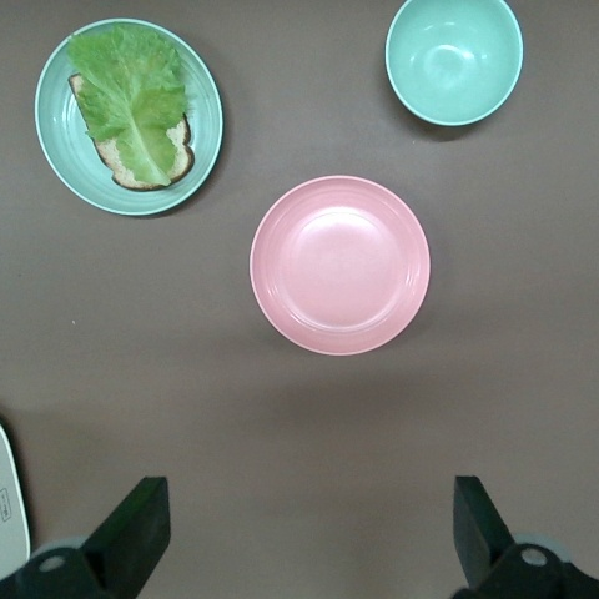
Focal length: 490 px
To point right at the pink plate at (341, 263), I need to shift 1 centimetre to the right and 7 centimetres up.
The scene depth at the pink plate at (341, 263) is 55 centimetres.
